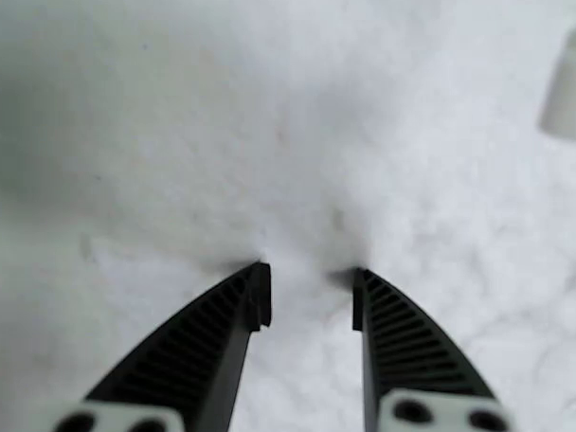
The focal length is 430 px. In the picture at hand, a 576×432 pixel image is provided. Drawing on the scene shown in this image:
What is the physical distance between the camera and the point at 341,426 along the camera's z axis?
194mm

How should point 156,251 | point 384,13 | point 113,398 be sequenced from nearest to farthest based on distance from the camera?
point 113,398 → point 384,13 → point 156,251

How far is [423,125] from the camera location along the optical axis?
12.3 centimetres

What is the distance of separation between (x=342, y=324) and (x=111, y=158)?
0.329 feet

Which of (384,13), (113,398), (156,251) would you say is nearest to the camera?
(113,398)

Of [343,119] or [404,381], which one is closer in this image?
[404,381]

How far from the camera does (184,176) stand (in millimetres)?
133

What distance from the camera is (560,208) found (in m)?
0.14

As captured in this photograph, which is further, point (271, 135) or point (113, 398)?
point (271, 135)

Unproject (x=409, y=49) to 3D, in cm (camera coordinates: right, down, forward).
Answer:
(3.2, -4.4, 11.3)

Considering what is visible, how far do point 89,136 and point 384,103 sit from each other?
3.39 inches

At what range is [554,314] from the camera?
159mm

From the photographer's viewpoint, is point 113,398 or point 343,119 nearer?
point 113,398

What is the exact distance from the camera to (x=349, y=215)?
13.9 cm

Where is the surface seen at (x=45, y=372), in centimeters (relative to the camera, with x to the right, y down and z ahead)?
(-10.1, 6.5, 17.9)

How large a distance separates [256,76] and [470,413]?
93mm

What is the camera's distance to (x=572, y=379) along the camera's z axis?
17.8 centimetres

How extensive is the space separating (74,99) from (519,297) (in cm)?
16.1

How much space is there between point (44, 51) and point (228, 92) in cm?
5.0

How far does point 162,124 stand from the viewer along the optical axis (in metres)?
0.12

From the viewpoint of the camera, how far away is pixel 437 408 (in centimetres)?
7.5

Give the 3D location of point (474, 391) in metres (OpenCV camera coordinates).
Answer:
(0.036, 0.034, 0.082)

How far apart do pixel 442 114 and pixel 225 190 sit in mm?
68
